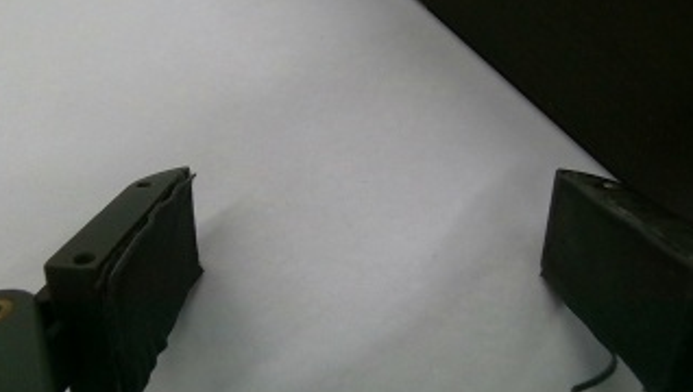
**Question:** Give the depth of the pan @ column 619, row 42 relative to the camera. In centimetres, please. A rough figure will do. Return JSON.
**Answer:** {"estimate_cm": 9}

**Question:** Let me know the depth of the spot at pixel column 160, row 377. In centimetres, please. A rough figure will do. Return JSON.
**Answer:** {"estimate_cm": 9}

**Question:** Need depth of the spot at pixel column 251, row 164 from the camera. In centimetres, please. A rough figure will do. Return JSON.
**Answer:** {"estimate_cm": 11}

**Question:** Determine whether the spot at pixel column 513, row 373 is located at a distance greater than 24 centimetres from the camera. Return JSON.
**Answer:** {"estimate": false}

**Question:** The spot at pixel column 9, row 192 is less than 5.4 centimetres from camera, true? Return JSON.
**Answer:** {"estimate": false}

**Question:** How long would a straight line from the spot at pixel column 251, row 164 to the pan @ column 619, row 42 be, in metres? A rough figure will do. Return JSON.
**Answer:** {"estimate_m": 0.08}

